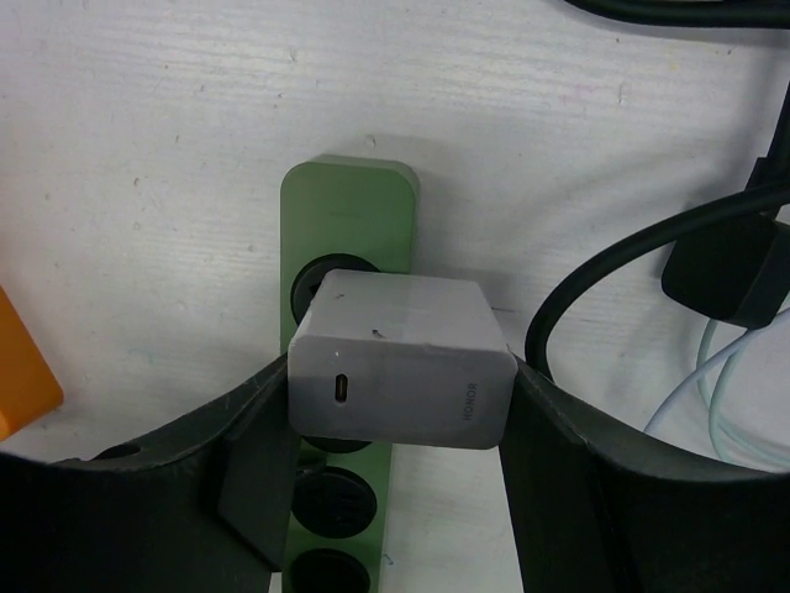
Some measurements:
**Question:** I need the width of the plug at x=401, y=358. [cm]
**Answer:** Approximately 5.5 cm

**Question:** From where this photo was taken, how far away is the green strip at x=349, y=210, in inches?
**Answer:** Approximately 6.4 in

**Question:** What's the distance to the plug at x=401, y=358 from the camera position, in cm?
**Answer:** Approximately 11.5 cm

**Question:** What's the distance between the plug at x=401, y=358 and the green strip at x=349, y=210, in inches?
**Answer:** Approximately 2.7 in

